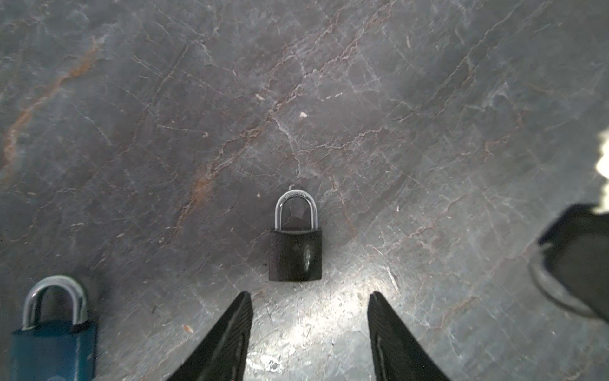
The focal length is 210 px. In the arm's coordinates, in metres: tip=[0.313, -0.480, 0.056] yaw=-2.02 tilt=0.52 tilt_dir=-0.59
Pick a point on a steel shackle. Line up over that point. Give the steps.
Steel shackle: pixel (278, 216)
Where the gripper would land: (302, 280)
Offset right in the image ≈ -0.015 m
Offset up in the image ≈ 0.034 m
Image right, in the arm's axes = (cos(yaw), sin(yaw)) = (cos(-2.02), sin(-2.02)) = (-0.434, -0.901)
Image up, in the arm's axes = (-sin(yaw), cos(yaw)) = (0.901, -0.434)
Move = offset right * image right + offset up * image up = -0.015 * (-0.434, -0.901) + 0.034 * (0.901, -0.434) = (0.037, -0.001) m
New position = tip + move = (0.313, -0.480) + (0.037, -0.001) = (0.350, -0.481) m
Distance to move = sqrt(0.037^2 + (-0.001)^2) = 0.037 m
Lined up to begin with (within 0.02 m)? 0.037 >= 0.02, so no
